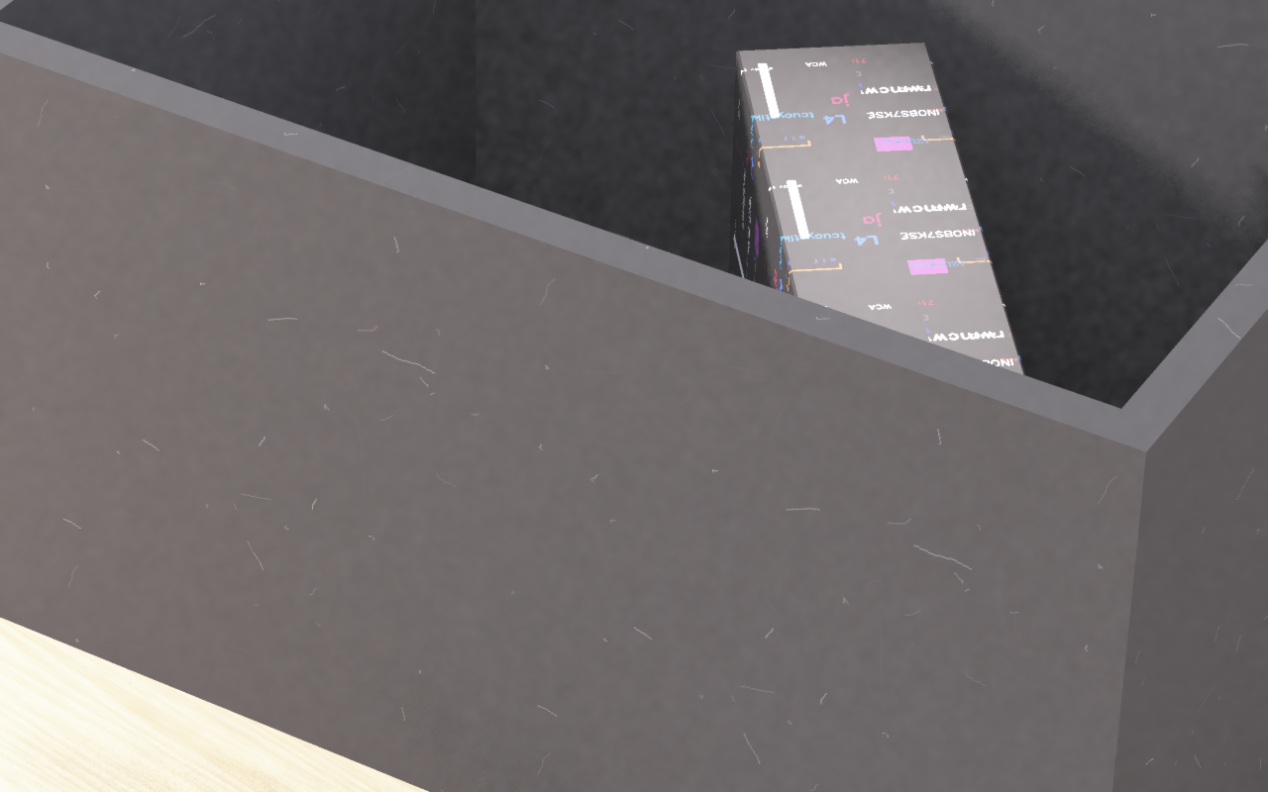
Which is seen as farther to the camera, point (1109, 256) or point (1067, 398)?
point (1109, 256)

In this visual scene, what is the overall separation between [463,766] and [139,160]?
0.702 ft

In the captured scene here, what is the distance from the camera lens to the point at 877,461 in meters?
1.314

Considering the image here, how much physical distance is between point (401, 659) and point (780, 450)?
180 millimetres

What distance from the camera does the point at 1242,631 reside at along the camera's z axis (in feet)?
4.577

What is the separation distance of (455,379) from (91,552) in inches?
7.09

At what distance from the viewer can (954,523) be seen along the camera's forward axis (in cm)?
131.1

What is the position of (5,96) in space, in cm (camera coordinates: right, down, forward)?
(-18.6, -8.9, 142.0)

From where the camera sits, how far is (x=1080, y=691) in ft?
4.327

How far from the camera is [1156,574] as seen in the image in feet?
4.280

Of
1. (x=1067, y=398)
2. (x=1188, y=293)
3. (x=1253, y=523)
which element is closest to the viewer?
(x=1067, y=398)

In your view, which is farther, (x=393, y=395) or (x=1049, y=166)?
(x=1049, y=166)

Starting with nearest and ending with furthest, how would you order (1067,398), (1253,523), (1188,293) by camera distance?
(1067,398), (1253,523), (1188,293)

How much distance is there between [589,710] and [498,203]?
0.167 metres

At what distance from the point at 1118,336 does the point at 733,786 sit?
0.287 metres

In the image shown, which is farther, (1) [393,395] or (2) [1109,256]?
(2) [1109,256]

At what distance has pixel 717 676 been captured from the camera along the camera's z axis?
1.390 m

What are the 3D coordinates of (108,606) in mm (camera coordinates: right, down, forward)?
(-166, 66, 1516)

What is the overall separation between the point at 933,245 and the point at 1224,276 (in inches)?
6.96

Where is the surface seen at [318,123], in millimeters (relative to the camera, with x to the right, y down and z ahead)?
(-107, -92, 1625)

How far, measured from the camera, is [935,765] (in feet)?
4.470

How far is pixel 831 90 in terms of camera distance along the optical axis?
151.4 centimetres

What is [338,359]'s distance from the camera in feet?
4.606
